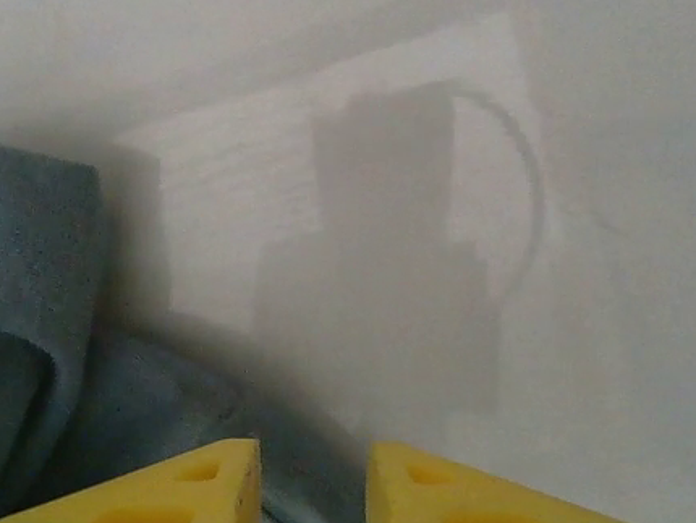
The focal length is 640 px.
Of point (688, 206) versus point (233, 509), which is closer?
point (233, 509)

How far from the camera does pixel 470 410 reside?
0.137 meters

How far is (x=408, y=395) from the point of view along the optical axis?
0.448 feet

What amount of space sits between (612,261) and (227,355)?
3.20 inches

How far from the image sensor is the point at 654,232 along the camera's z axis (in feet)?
0.422

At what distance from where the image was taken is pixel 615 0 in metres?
0.121

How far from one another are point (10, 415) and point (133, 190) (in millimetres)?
50

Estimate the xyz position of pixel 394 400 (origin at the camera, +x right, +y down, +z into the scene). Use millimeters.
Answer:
(10, 29, 137)

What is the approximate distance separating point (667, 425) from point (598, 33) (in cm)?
8.0

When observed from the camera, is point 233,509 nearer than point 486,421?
Yes

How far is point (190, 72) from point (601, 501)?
4.89 inches

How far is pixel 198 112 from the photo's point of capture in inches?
5.02

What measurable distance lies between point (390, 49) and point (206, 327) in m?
0.069

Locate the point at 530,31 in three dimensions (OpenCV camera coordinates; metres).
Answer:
(0.035, -0.044, 0.123)

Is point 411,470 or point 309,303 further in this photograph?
point 309,303

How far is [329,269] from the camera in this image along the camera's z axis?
132 millimetres

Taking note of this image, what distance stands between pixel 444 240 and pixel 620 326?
40 mm

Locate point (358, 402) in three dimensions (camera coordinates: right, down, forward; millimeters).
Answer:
(2, 30, 137)

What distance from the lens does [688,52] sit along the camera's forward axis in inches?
4.82

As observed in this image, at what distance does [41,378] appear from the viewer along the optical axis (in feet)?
0.387

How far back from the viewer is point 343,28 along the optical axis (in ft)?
0.406
